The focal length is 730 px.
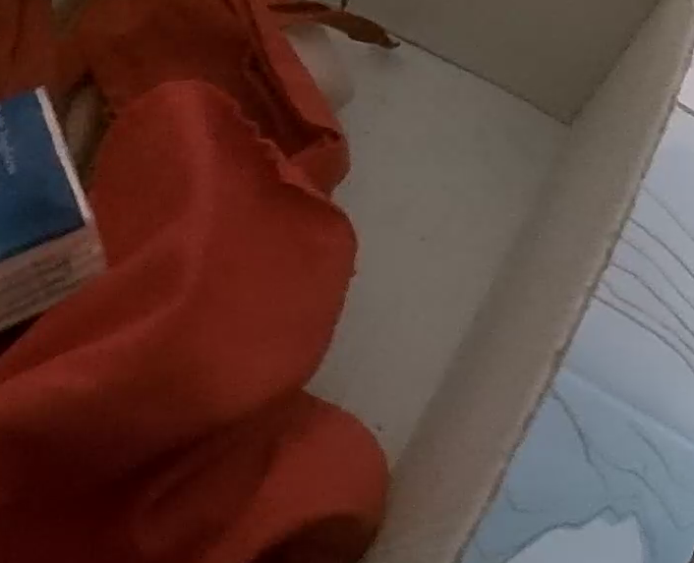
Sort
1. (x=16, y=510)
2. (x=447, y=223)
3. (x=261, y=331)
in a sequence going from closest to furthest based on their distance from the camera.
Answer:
(x=16, y=510), (x=261, y=331), (x=447, y=223)

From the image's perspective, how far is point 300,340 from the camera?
149 millimetres

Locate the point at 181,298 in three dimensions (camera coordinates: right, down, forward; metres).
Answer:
(-0.030, 0.003, 0.129)

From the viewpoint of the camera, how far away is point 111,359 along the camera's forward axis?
122 millimetres

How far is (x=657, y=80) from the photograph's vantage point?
0.154 metres

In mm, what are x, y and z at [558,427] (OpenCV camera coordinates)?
(64, 43, 213)

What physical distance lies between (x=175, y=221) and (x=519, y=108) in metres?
0.171

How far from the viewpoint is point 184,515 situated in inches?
5.35

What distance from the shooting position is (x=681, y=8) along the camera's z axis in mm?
168

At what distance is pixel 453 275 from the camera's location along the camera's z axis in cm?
23.1

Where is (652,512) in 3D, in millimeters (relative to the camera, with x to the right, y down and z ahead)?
(96, 68, 205)

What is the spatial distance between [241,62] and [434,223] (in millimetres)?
88

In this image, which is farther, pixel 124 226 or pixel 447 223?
pixel 447 223

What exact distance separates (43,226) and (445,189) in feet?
0.471

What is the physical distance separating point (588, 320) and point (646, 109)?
0.326 ft

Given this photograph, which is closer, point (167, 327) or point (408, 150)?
point (167, 327)

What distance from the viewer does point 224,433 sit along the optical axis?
140 mm

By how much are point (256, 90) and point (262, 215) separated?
0.150ft

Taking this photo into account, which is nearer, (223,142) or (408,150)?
(223,142)

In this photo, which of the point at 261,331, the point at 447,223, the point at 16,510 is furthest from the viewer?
the point at 447,223

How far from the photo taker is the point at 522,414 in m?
0.104

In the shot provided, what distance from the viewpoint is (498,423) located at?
112mm

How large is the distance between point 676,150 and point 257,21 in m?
0.181
